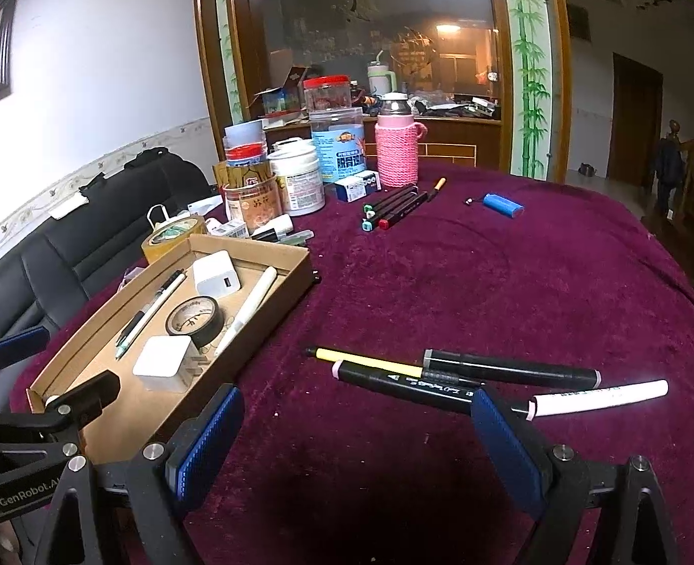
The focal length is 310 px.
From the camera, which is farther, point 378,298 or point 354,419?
point 378,298

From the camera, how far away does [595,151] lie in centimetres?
302.5

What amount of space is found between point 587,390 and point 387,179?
49.0 cm

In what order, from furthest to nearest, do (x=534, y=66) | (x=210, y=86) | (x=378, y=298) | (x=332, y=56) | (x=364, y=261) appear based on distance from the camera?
(x=210, y=86) > (x=332, y=56) > (x=534, y=66) > (x=364, y=261) > (x=378, y=298)

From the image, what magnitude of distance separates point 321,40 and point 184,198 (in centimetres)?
104.5

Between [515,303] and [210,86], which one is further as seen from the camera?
[210,86]

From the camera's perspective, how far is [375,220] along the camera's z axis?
429mm

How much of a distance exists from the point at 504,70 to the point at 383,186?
885 mm

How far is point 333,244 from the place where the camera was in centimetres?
40.5

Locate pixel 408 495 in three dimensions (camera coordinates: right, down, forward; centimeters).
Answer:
(3.5, 12.2, 14.3)

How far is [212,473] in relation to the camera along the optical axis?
72mm

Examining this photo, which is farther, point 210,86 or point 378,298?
point 210,86

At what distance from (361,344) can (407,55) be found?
139.4 centimetres

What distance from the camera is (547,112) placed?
3.185 ft

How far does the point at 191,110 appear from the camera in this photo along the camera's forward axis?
1.484 m

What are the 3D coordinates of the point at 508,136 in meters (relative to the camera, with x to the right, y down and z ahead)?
(0.641, -0.602, 1.016)

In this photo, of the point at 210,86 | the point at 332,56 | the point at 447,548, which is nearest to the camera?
the point at 447,548

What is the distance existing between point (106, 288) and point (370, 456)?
48.1 centimetres

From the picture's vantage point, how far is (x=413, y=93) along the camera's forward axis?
3.893 ft

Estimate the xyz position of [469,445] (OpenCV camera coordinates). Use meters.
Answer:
(0.077, 0.103, 0.163)

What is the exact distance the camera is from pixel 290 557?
11.6 centimetres

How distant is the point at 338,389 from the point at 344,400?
0.036 ft

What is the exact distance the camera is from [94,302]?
365mm
